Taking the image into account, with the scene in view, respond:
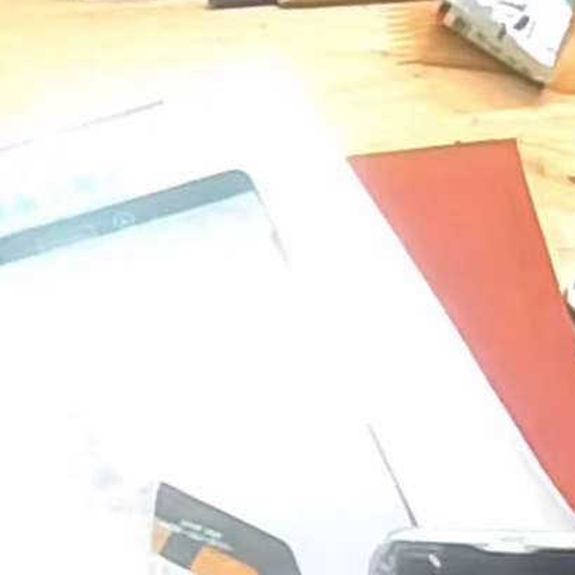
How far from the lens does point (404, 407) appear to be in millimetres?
307

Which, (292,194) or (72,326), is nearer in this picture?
(72,326)

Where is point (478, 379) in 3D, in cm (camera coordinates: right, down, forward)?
(5.4, 2.6, 31.4)

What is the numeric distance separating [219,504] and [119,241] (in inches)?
3.66

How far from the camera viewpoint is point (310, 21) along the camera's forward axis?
408 mm

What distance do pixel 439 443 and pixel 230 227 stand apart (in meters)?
0.092

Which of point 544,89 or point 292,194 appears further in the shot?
point 544,89

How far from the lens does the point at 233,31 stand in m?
0.404

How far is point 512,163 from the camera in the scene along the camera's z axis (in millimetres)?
368

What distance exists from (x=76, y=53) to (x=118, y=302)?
11.6 cm

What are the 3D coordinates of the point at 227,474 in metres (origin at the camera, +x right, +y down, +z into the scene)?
(-0.015, 0.048, 0.288)

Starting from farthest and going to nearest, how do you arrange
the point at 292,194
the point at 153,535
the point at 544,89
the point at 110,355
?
the point at 544,89 → the point at 292,194 → the point at 110,355 → the point at 153,535

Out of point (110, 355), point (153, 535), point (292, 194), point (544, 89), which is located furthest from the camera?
point (544, 89)

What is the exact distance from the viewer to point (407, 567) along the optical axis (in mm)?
176

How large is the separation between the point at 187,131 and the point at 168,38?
53mm

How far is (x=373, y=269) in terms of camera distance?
33.3 centimetres

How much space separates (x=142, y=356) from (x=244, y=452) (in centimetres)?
4.0

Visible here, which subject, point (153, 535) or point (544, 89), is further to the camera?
point (544, 89)

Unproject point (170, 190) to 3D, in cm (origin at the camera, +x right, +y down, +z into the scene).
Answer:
(-3.6, -3.0, 35.0)

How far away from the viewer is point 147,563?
0.275 meters

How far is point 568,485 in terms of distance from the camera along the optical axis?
30.1cm

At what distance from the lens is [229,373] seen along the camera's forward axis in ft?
1.008

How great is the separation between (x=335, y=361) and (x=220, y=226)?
0.057 m
